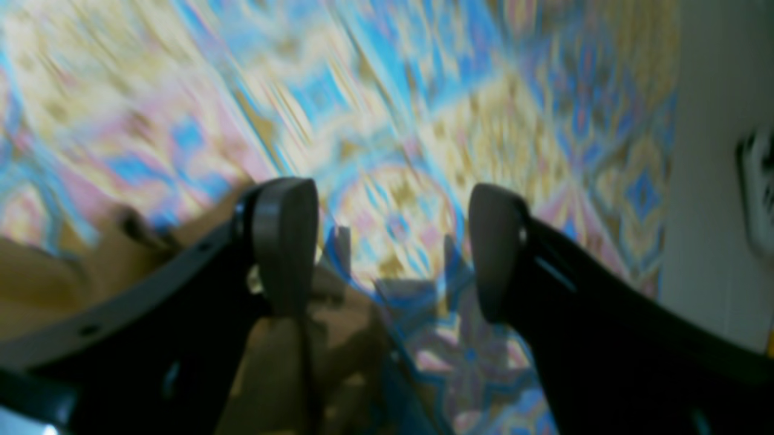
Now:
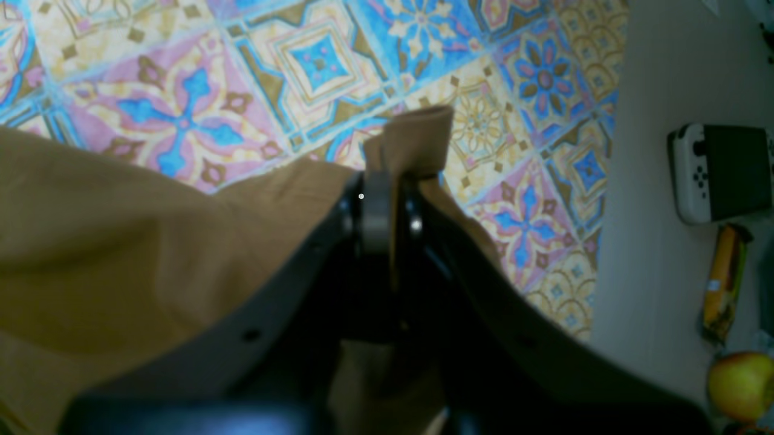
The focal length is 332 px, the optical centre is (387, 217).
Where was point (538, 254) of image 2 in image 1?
hidden
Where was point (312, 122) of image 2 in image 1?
[313, 166]
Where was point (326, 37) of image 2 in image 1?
[327, 71]
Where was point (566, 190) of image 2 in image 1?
[615, 224]
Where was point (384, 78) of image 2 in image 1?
[393, 110]
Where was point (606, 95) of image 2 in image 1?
[660, 105]
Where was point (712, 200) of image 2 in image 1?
out of view
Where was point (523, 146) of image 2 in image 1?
[559, 176]
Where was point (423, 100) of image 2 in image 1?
[439, 132]
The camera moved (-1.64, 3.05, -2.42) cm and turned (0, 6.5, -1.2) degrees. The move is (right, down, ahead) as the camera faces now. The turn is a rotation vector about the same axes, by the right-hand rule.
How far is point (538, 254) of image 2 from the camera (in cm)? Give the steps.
Same point in image 1: hidden, so can't triangulate
Estimated depth ≈ 27.3 cm
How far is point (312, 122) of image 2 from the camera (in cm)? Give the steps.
Same point in image 1: (313, 166)
Lens distortion: small
With the camera's turn undone = (313, 166) rotated by (0, -6.5, 1.2) degrees = (273, 162)
Disparity in y = 162 - 122 = 40 px
Pixels from centre = 162 - 217 = -55 px
Depth = (focal length × move down - pixels from centre × move ahead) / disparity = (332 × 3.05 - (-55) × (-2.42)) / 40 = (1012.6 - 133.1) / 40 = 879.5 / 40 = 22.0 cm
